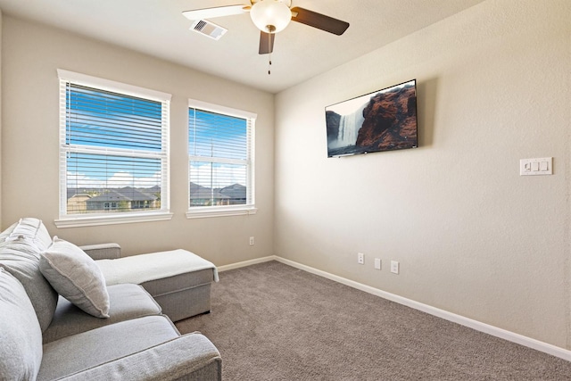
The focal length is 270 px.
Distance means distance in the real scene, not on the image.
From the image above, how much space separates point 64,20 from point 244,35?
1.62m

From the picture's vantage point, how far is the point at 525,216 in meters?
2.01

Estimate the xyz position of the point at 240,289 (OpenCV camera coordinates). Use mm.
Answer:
(-507, 1115, 3070)

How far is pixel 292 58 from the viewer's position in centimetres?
311

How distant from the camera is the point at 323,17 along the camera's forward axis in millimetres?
1893

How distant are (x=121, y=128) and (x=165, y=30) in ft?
3.77

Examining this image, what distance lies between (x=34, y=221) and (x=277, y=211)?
2843 millimetres

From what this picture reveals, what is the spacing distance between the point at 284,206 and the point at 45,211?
275 cm

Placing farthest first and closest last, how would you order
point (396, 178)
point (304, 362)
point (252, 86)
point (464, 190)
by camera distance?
point (252, 86) → point (396, 178) → point (464, 190) → point (304, 362)

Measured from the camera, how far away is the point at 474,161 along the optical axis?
2.25m

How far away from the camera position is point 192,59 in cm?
318

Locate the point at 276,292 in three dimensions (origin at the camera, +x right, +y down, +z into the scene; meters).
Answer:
(-0.10, 1.12, 3.00)

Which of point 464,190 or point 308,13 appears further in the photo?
point 464,190

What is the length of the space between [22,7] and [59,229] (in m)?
1.94

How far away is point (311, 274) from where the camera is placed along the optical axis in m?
3.63

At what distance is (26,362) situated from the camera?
815mm

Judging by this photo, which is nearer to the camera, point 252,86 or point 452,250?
point 452,250

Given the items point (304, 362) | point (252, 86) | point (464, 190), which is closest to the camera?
point (304, 362)

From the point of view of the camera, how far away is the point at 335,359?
184cm

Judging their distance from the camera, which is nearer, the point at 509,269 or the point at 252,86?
the point at 509,269

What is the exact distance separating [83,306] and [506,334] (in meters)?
2.87

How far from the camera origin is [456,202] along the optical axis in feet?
7.72

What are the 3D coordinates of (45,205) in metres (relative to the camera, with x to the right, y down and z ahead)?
(-2.25, 0.14, 2.56)
